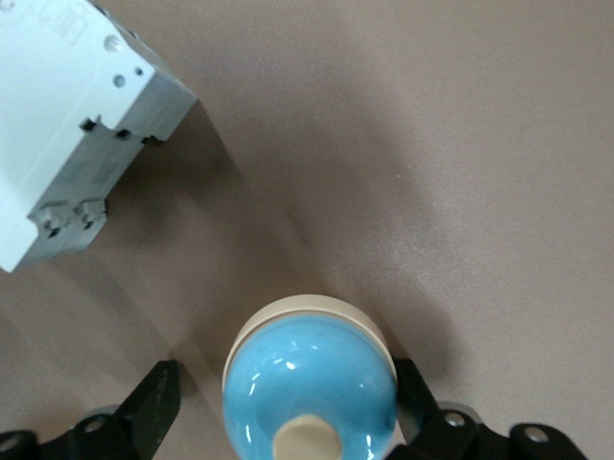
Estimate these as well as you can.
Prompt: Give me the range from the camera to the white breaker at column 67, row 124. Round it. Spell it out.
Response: ten centimetres

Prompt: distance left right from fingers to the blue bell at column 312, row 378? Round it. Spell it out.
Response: one centimetre right

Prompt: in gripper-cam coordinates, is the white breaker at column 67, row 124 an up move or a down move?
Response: up

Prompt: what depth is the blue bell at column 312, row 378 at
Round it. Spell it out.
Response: eleven centimetres

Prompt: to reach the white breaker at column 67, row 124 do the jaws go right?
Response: nope

